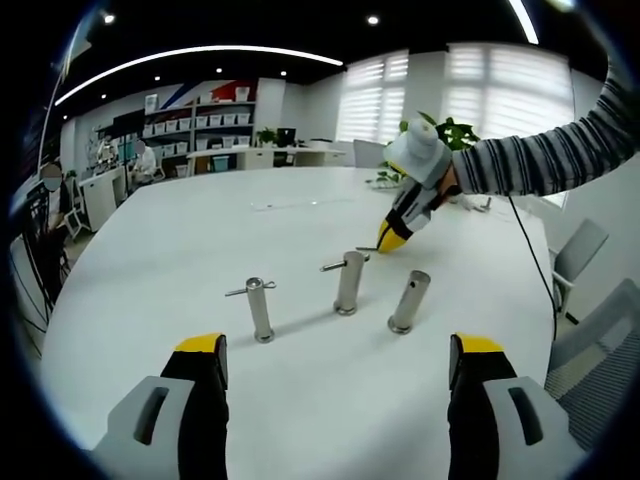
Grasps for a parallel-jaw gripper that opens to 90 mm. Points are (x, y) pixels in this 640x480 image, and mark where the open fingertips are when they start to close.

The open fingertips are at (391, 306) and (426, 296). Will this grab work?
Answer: Yes

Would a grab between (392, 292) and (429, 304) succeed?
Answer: Yes

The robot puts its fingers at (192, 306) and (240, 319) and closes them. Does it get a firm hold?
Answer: No

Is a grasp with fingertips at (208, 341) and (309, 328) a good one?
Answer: No

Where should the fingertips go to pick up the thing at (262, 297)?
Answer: [[221, 318], [288, 304]]

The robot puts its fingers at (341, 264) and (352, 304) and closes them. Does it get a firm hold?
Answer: Yes

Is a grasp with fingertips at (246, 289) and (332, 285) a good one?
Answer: No

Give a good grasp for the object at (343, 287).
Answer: [[300, 285], [381, 282]]

